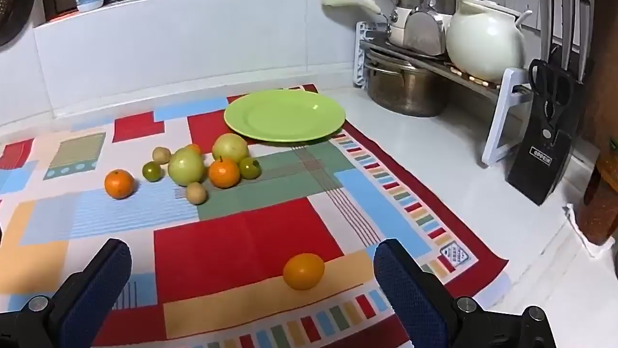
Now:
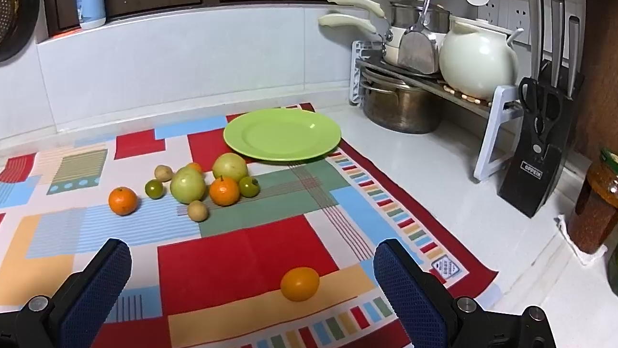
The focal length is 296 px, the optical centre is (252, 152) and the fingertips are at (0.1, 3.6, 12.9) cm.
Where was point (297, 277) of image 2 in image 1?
[301, 264]
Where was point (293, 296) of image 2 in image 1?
[295, 284]
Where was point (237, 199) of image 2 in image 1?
[237, 181]
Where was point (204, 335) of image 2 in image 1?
[201, 324]
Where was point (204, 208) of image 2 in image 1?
[203, 190]
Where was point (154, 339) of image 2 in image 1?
[148, 329]
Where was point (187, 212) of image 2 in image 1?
[185, 194]
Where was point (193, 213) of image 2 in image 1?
[191, 195]
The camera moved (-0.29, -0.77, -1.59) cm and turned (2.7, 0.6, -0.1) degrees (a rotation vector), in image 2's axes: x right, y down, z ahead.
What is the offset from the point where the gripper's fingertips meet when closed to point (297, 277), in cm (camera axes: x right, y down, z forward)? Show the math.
Match in image 1: (301, 264)
Lens distortion: small
Without the rotation = (301, 264) rotated by (-2.7, -0.6, 0.1) degrees = (299, 280)
Disparity in y = 280 - 277 = 3 px, too small to triangulate
Depth: about 25.6 cm
Right of the camera: about 4.2 cm
Down from the camera: about 11.6 cm
Offset = (right, down, depth) - fingertips = (4.2, 11.6, 25.6) - (0.1, 3.6, 12.9) = (4.1, 8.0, 12.7) cm
Between the fingers? no
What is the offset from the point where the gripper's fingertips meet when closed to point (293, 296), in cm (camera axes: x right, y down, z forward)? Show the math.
Match in image 1: (295, 284)
Lens distortion: too large to triangulate
Depth: about 25.3 cm
Right of the camera: about 3.8 cm
Down from the camera: about 13.6 cm
Offset = (right, down, depth) - fingertips = (3.8, 13.6, 25.3) - (0.1, 3.6, 12.9) = (3.7, 10.0, 12.4) cm
Between the fingers? no
